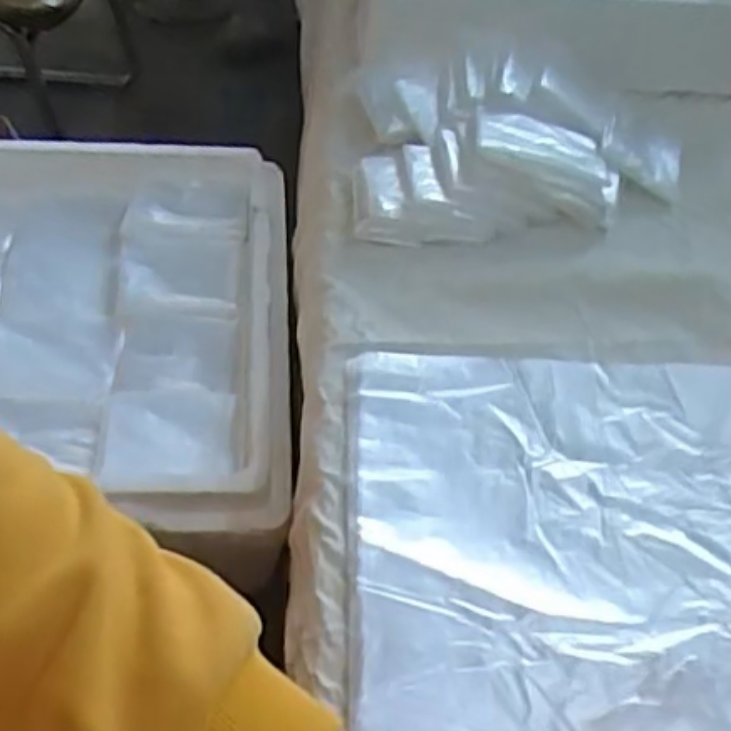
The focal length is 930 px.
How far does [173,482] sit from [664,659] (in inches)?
11.13

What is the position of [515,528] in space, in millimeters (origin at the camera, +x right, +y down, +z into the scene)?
(75, 82, 475)

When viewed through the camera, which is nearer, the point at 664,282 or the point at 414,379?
the point at 414,379

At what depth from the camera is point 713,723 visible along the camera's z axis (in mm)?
425

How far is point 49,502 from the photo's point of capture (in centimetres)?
36.0

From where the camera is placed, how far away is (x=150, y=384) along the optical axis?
60.1 centimetres

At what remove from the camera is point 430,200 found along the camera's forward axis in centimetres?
59.1

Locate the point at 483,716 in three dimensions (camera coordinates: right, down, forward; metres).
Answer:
(0.052, 0.154, 0.420)

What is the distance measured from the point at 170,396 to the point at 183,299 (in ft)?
0.27

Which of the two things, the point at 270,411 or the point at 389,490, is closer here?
the point at 389,490

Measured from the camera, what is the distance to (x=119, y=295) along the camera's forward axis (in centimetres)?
64.4

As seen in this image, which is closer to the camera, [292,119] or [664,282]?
[664,282]

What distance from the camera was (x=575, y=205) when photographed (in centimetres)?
60.8

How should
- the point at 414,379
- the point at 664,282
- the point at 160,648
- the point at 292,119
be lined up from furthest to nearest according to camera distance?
1. the point at 292,119
2. the point at 664,282
3. the point at 414,379
4. the point at 160,648

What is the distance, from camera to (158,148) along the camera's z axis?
70.4cm

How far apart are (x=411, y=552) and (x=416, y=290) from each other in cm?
17.6

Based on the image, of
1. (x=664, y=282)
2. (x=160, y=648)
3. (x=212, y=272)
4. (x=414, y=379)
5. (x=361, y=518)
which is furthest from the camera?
(x=212, y=272)

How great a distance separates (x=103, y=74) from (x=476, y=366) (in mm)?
1114

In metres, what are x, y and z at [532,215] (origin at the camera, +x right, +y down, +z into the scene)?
(0.109, -0.099, 0.612)

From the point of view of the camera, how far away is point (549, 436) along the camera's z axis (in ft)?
1.68

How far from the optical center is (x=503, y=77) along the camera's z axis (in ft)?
2.06

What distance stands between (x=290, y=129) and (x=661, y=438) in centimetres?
115.2

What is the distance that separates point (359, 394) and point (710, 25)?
1.305 ft
